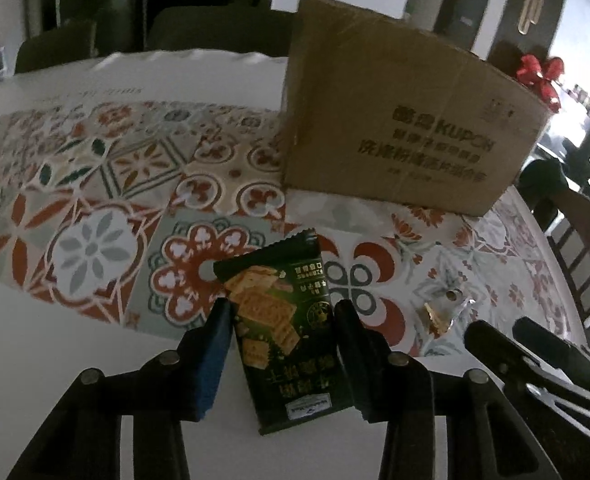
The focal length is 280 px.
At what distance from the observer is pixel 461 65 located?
0.446ft

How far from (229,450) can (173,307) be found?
8.7 centimetres

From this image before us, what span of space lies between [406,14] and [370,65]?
4.31 m

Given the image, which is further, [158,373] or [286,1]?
[286,1]

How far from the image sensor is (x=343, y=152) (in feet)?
0.66

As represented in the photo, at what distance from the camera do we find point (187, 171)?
0.745ft

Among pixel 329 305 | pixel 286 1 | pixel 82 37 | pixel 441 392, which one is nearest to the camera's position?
pixel 441 392

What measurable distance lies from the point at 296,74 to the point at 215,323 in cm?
16.6

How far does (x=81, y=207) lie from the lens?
0.18 meters

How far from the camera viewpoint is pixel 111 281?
0.15m

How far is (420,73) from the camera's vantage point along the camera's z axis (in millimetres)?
145

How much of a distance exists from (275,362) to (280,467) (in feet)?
0.21

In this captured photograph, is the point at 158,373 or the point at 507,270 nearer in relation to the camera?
the point at 158,373

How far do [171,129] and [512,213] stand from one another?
445 mm

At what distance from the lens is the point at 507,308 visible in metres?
0.19

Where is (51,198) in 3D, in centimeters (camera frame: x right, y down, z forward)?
(-21.8, -3.6, 17.8)

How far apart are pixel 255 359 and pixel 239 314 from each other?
2.1 centimetres

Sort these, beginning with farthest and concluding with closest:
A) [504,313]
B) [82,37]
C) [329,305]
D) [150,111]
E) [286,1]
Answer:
[286,1] → [82,37] → [150,111] → [504,313] → [329,305]

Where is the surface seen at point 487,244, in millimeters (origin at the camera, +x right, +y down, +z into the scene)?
(202, 6, 243)

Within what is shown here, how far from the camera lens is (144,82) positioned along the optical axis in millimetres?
352

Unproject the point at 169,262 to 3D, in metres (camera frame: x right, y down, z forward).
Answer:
(-0.081, 0.015, 0.168)

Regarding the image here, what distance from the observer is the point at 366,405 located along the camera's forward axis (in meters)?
0.07
